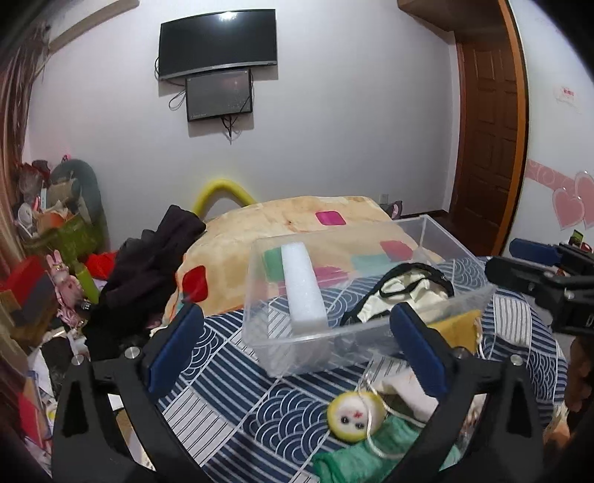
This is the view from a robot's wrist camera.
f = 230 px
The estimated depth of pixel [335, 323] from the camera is 24.8 centimeters.
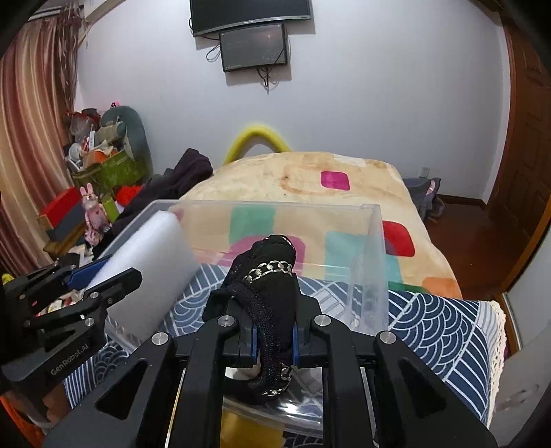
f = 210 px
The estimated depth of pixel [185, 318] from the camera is 18.3 centimeters.
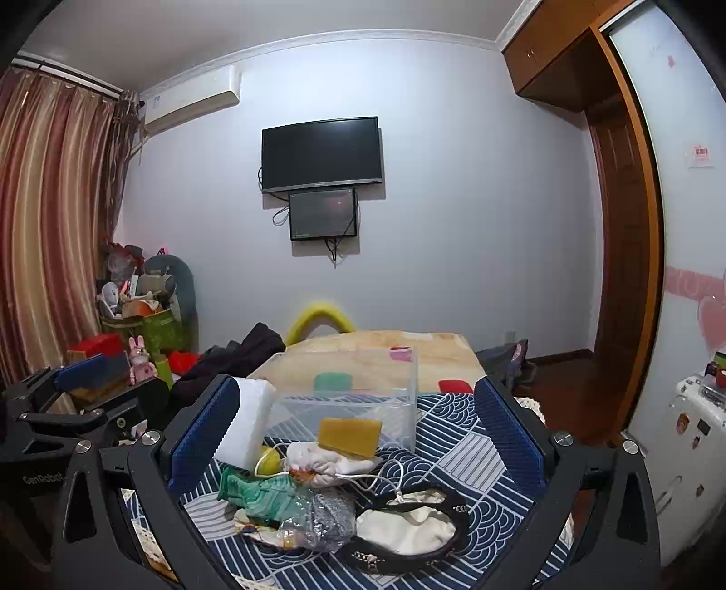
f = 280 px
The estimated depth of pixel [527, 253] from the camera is 160.0 centimeters.
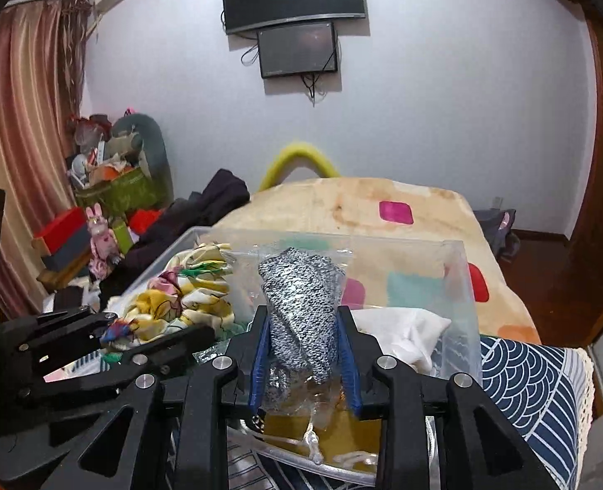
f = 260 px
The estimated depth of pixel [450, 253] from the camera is 16.8 centimeters.
